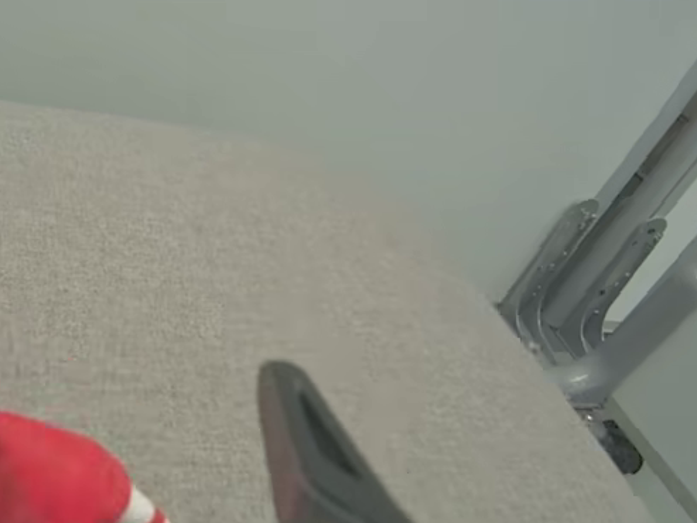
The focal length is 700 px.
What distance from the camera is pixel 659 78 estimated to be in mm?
837

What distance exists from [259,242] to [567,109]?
584mm

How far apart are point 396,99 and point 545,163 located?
20.5cm

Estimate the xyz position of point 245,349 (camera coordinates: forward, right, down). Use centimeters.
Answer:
(24.8, -3.6, 3.1)

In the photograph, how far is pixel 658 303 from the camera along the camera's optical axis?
799mm

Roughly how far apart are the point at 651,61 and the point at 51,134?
666mm

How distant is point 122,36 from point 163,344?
1.524ft

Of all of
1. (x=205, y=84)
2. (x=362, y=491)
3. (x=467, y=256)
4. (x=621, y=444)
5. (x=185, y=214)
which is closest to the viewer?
(x=362, y=491)

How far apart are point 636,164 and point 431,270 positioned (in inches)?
23.28

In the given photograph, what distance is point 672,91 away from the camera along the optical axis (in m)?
0.85

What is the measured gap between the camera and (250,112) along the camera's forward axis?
2.293 ft

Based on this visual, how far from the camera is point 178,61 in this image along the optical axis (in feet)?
2.11

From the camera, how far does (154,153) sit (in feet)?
1.18

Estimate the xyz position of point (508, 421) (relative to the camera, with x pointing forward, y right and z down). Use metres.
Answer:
(0.286, 0.059, 0.061)

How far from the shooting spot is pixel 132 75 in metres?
0.64

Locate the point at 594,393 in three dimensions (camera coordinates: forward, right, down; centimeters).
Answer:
(83.4, 25.5, 14.4)

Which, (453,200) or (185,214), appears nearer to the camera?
(185,214)

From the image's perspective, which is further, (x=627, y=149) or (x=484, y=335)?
(x=627, y=149)

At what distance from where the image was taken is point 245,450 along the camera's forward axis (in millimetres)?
209

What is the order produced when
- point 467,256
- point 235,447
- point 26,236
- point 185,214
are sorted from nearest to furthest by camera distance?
point 235,447, point 26,236, point 185,214, point 467,256

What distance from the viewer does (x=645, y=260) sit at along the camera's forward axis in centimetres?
90.0

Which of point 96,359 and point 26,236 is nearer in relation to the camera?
point 96,359

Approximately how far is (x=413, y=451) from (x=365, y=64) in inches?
20.79
